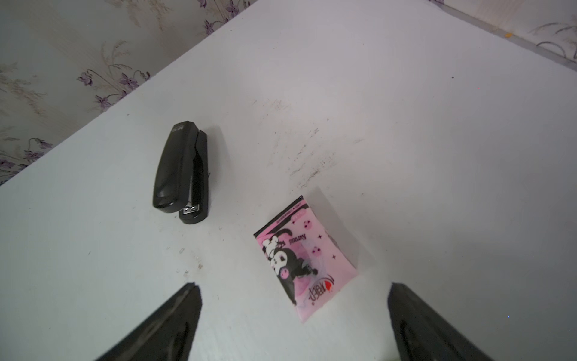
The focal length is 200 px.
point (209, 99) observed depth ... 0.283 meters
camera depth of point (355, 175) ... 0.200 meters
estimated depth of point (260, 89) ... 0.270 meters
